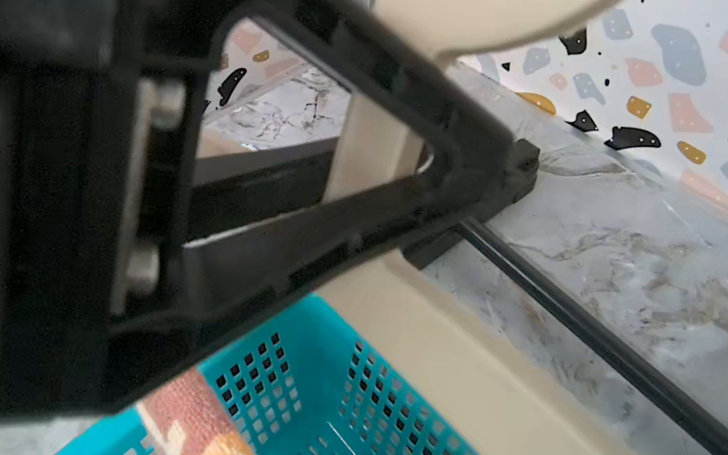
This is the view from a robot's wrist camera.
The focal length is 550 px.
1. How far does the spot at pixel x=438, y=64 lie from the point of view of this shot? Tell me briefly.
90mm.
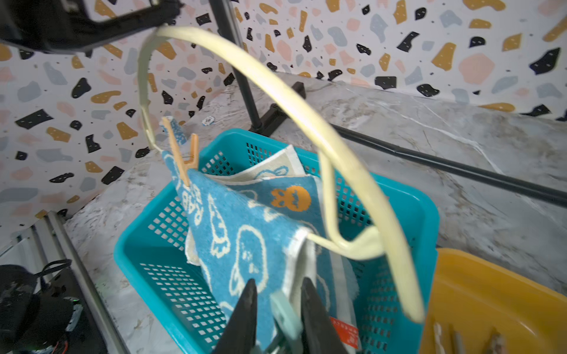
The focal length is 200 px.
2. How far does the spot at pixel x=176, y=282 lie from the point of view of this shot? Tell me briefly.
281mm.
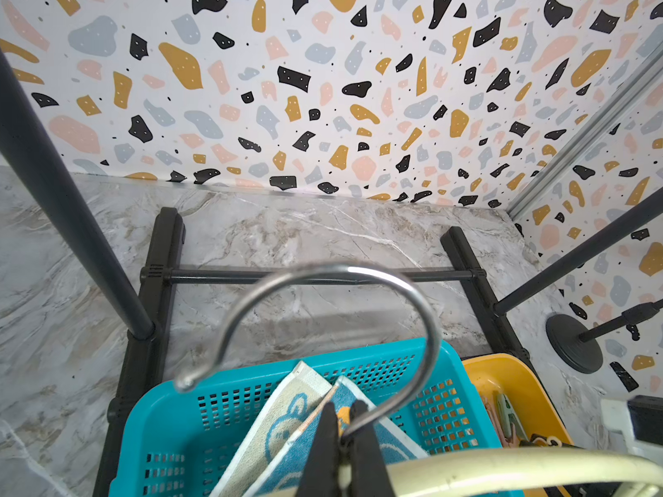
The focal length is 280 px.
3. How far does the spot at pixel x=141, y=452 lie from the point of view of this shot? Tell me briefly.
221mm.
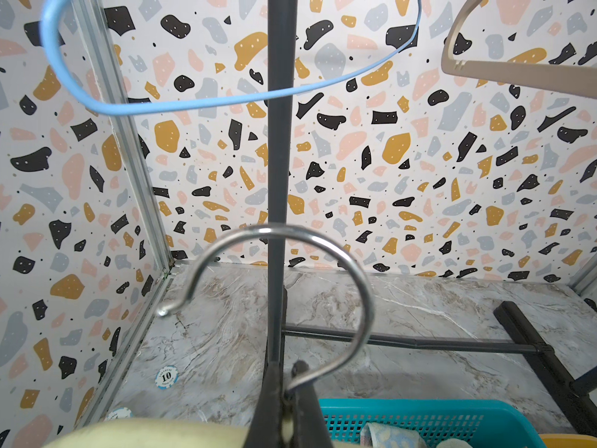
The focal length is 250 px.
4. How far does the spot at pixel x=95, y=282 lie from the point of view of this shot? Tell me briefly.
484mm.
